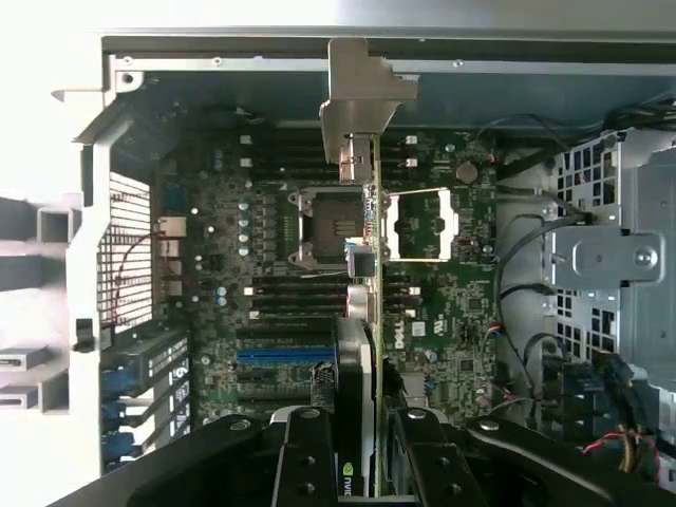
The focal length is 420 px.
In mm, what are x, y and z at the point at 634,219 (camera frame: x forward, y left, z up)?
(314, -227, 30)

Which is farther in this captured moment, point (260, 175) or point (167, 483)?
point (260, 175)

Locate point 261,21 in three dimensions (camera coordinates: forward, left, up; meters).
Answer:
(0.394, 0.072, 0.226)

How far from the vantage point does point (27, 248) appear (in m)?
0.39

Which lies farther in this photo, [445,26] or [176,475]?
[445,26]

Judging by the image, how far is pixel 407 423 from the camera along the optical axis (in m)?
0.10

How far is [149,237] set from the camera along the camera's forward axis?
0.34 meters

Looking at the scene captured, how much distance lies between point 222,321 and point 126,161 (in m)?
0.16

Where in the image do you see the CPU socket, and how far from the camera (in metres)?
(327,227), 0.383 metres

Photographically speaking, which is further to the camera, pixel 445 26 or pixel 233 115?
pixel 445 26

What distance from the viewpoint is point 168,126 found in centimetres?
31.1

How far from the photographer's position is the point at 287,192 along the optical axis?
1.257 feet

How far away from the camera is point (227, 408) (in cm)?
38.6

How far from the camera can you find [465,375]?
1.287ft

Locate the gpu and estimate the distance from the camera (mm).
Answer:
(360, 99), 123 mm

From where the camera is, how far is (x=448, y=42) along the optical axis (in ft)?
0.77

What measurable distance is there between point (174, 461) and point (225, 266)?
309 millimetres

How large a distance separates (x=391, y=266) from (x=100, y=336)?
0.24 m

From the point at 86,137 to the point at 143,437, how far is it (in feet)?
0.65
